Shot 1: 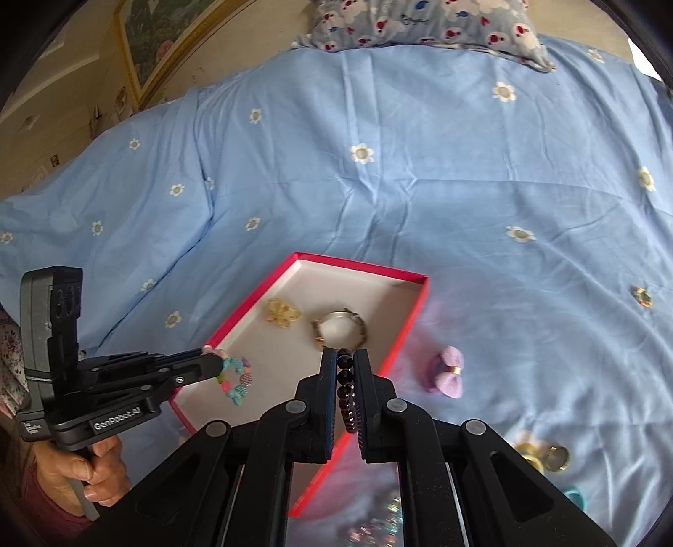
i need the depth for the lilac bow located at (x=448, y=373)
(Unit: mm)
208
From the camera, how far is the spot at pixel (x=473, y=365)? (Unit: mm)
219
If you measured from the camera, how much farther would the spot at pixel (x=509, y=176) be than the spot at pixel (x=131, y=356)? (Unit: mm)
192
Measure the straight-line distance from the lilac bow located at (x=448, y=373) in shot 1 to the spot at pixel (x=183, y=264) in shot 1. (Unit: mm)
693
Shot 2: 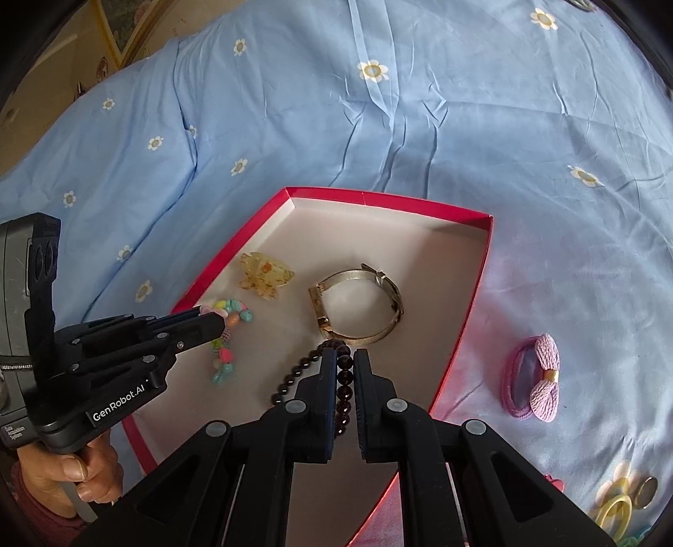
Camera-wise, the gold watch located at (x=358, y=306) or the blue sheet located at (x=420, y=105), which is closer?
gold watch
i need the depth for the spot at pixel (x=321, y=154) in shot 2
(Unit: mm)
374
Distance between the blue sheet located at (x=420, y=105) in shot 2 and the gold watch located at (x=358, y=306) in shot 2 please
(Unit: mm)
316
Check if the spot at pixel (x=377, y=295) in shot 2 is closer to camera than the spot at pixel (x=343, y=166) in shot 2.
Yes.
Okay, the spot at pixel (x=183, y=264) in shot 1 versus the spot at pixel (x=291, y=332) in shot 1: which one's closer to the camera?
spot at pixel (x=291, y=332) in shot 1
